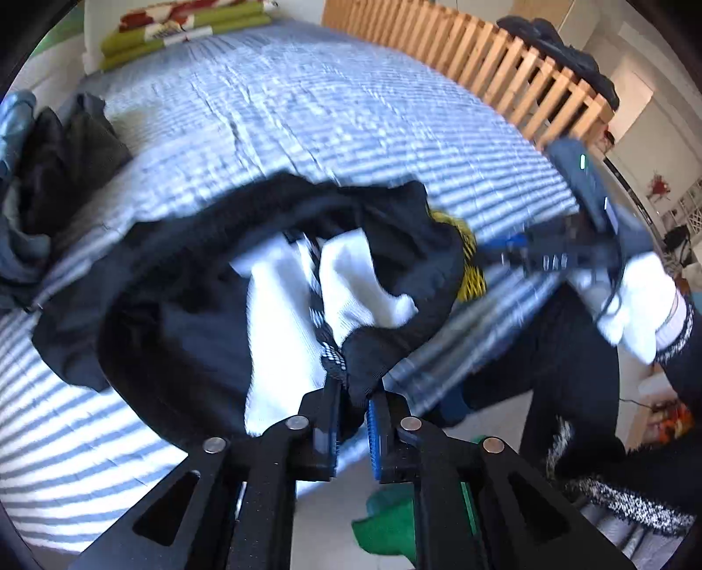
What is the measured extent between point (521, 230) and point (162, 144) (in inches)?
21.71

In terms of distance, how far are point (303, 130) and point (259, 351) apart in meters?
0.331

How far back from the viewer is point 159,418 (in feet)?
0.440

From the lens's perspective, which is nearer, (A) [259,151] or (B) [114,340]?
(B) [114,340]

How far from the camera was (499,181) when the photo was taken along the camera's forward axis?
0.382 metres

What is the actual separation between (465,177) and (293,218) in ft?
0.954

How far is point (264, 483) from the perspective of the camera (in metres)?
0.050

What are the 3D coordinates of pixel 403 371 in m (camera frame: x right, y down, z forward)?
(0.044, 0.055, 0.216)

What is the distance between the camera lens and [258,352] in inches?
6.07

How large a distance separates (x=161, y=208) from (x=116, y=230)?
0.065 metres

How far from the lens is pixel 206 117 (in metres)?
0.331

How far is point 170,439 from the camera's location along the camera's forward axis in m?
0.134

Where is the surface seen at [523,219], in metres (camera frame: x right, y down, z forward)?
(0.268, -0.129, 0.352)

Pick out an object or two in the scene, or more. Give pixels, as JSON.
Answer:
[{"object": "wooden slatted rail", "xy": [504, 65]}]

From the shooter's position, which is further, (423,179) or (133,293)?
(423,179)

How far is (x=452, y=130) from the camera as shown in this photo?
42.6cm

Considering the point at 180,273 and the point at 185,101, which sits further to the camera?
the point at 185,101

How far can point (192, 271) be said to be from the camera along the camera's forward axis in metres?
0.173
